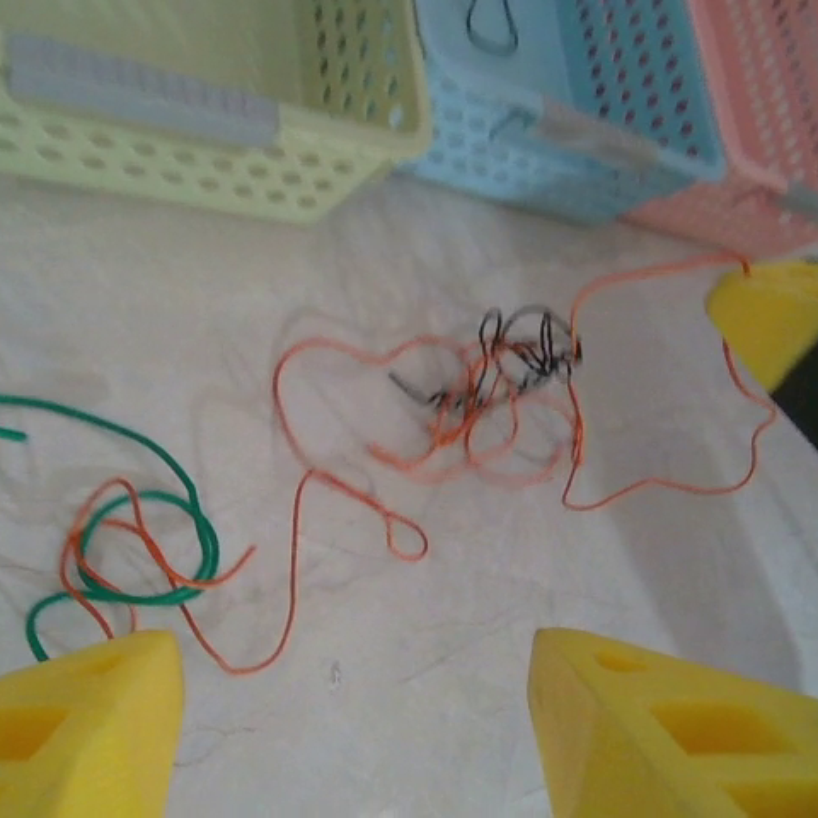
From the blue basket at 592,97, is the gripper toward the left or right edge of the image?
left
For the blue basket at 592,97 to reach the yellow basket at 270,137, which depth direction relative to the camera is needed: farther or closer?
closer
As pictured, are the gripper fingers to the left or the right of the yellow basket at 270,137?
right
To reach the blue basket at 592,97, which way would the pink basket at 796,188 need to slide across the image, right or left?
left
